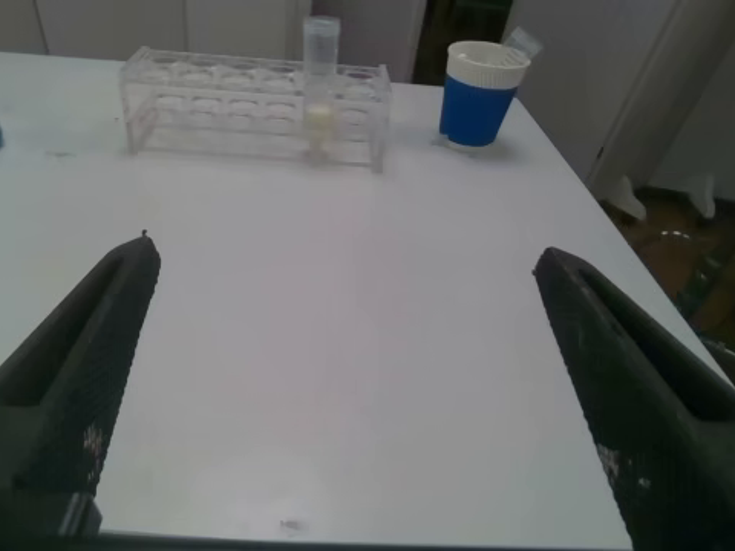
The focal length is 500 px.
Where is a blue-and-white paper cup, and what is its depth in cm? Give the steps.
Pixel: (487, 66)
Edge pixels: (478, 146), (490, 43)
Apparent span = sqrt((490 - 478)^2 + (146 - 43)^2) = 104 px
Actual span: about 10.2 cm
Distance from the camera = focal length * actual span / apparent span = 500 * 10.2 / 104 = 49.0 cm
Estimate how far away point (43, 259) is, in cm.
34.6
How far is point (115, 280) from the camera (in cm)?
9.8
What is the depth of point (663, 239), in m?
1.615
